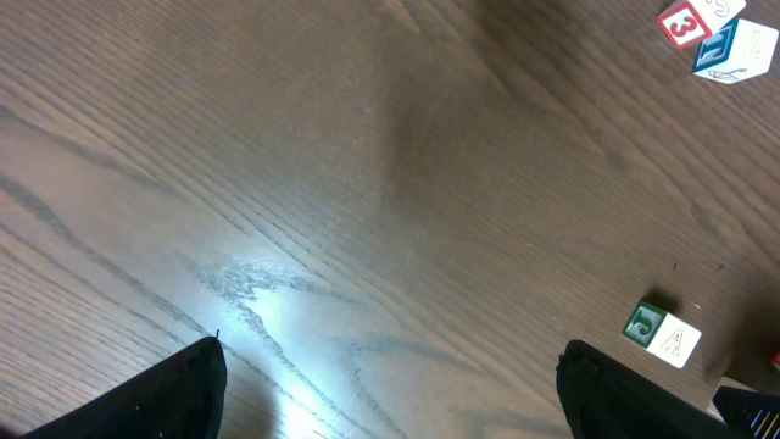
Question: Lining up with the end whitish-topped wooden letter cube at column 691, row 18 — what's the left/right and up/down move for the gripper? Answer in centimeters. Return JSON. Count right and up as positive.
Answer: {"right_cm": 20.0, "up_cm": 7.8}

Question: what's the side-to-side gap from the fingers to the block at column 667, row 337
Answer in centimeters. Return JSON. Use signs: + is right.
Answer: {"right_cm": 18.9}

Question: For this image, determine the depth of the block at column 667, row 337. Answer in centimeters. Return JSON.
Answer: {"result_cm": 26.9}

